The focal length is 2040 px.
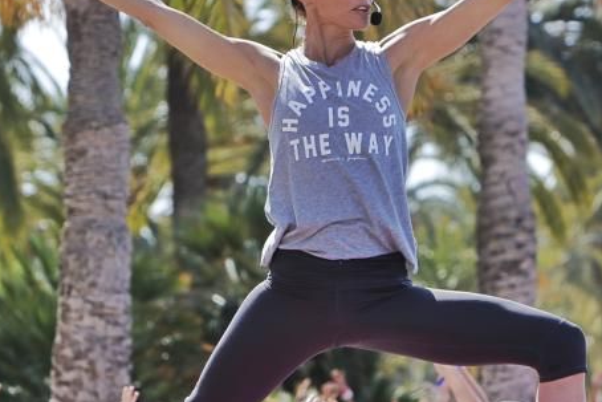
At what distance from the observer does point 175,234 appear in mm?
21155

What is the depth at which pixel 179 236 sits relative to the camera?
2075cm

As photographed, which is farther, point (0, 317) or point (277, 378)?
point (0, 317)

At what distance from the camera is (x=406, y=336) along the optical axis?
5031 mm

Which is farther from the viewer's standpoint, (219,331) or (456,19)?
(219,331)

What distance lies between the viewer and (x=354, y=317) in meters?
5.04

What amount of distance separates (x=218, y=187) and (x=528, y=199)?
17357 mm

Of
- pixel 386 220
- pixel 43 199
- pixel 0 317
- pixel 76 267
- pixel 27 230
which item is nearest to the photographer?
pixel 386 220

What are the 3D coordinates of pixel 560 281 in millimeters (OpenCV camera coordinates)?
(6689, 2090, 52455)

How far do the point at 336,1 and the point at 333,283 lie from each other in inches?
29.6

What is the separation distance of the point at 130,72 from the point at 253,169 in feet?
12.2

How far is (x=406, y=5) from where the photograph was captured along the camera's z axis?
44.3 feet

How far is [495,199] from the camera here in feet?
48.1

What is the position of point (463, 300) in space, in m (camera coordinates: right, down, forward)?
(0.40, 0.25, 5.07)

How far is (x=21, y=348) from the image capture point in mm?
17133

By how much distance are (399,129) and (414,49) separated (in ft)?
0.92

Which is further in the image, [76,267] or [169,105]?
[169,105]

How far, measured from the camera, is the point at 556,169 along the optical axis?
92.1 feet

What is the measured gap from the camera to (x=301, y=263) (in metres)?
5.09

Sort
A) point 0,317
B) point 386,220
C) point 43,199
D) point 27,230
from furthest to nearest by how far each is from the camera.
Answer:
point 43,199 → point 27,230 → point 0,317 → point 386,220

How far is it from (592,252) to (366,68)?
47.4m

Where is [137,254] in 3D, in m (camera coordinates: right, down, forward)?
(-1.56, 0.50, 19.48)

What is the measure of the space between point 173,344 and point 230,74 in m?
12.7
